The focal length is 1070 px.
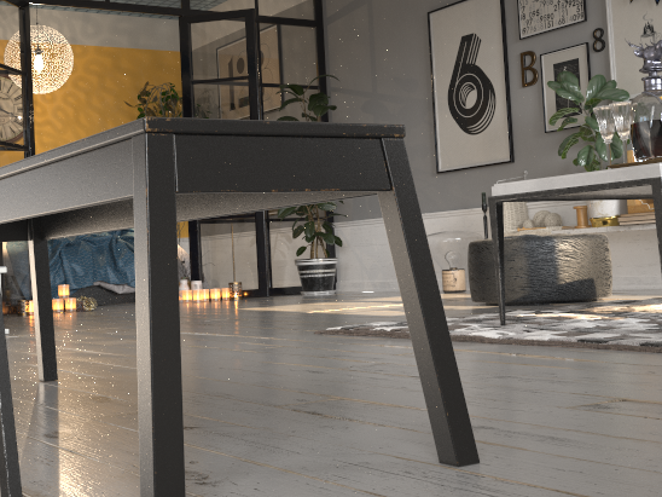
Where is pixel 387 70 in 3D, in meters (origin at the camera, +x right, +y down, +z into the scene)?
(0.45, -1.44, 8.63)

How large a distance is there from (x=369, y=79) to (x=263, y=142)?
7.61 metres

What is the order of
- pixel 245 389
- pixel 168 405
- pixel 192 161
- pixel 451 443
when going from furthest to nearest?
pixel 245 389 → pixel 451 443 → pixel 192 161 → pixel 168 405

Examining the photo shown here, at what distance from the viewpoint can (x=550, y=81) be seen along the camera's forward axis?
258 inches

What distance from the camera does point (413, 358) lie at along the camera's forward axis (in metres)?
2.91

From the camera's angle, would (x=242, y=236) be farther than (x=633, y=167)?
Yes

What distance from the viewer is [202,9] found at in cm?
871

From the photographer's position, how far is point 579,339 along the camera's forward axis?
9.94ft

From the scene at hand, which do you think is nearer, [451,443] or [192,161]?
[192,161]

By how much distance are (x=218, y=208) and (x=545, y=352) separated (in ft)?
4.23

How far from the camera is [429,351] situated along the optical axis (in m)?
1.42

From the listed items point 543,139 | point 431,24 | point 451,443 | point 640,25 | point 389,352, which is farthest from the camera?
point 431,24

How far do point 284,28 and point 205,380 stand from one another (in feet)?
22.6

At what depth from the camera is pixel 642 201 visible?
632 cm

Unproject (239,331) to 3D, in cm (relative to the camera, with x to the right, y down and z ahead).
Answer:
(-37, 34, 438)

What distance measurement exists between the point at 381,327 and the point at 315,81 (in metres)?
5.72

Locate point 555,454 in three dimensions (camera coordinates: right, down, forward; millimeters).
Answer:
(302, 277, 1469)

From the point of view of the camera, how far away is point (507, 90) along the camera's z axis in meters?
7.45

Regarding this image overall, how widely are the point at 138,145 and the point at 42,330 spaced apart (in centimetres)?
159

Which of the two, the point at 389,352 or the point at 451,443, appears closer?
the point at 451,443

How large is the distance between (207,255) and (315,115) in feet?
5.46

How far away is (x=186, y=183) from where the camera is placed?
1.27 metres

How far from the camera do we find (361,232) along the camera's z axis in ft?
29.5
